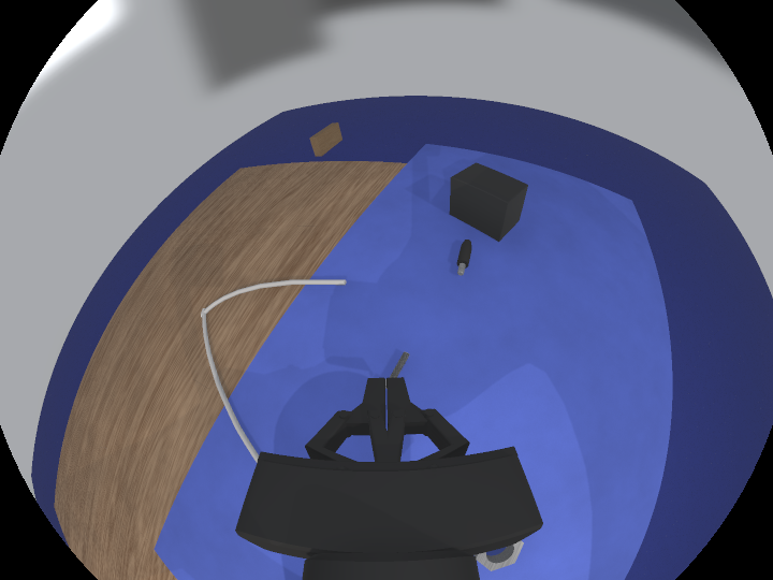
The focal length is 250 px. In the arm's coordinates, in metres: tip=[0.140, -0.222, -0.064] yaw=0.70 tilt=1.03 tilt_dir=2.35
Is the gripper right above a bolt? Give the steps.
Bolt: pixel (399, 365)
Spot straight below the gripper: (391, 393)
Offset right in the image ≈ 0.007 m
Offset up in the image ≈ 0.018 m
Image right, in the arm's axes = (cos(yaw), sin(yaw)) = (cos(0.70), sin(0.70)) = (0.765, 0.644)
Image up, in the arm's axes = (-sin(yaw), cos(yaw)) = (-0.644, 0.765)
Move = offset right · image right + offset up · image up = 0.007 · (0.765, 0.644) + 0.018 · (-0.644, 0.765) = (-0.006, 0.018) m
New position = tip + move = (0.140, -0.222) + (-0.006, 0.018) = (0.134, -0.204) m
Length of the move = √((-0.006)² + 0.018²) = 0.019 m
Lined up (within 0.02 m)? 0.019 < 0.02, so yes
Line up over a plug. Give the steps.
Plug: pixel (464, 257)
Spot straight below the gripper: (391, 393)
Offset right in the image ≈ 0.067 m
Offset up in the image ≈ 0.106 m
Image right, in the arm's axes = (cos(yaw), sin(yaw)) = (cos(0.70), sin(0.70)) = (0.765, 0.644)
Image up, in the arm's axes = (-sin(yaw), cos(yaw)) = (-0.644, 0.765)
Move = offset right · image right + offset up · image up = 0.067 · (0.765, 0.644) + 0.106 · (-0.644, 0.765) = (-0.017, 0.124) m
New position = tip + move = (0.140, -0.222) + (-0.017, 0.124) = (0.123, -0.098) m
Length of the move = √((-0.017)² + 0.124²) = 0.125 m
Lined up already (within 0.02 m)? 0.125 ≥ 0.02, so no
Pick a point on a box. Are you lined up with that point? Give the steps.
Box: pixel (486, 200)
Spot straight below the gripper: (391, 393)
Offset right in the image ≈ 0.095 m
Offset up in the image ≈ 0.146 m
Image right, in the arm's axes = (cos(yaw), sin(yaw)) = (cos(0.70), sin(0.70)) = (0.765, 0.644)
Image up, in the arm's axes = (-sin(yaw), cos(yaw)) = (-0.644, 0.765)
Move = offset right · image right + offset up · image up = 0.095 · (0.765, 0.644) + 0.146 · (-0.644, 0.765) = (-0.021, 0.173) m
New position = tip + move = (0.140, -0.222) + (-0.021, 0.173) = (0.119, -0.049) m
Length of the move = √((-0.021)² + 0.173²) = 0.174 m
Lined up (within 0.02 m)? 0.174 ≥ 0.02, so no
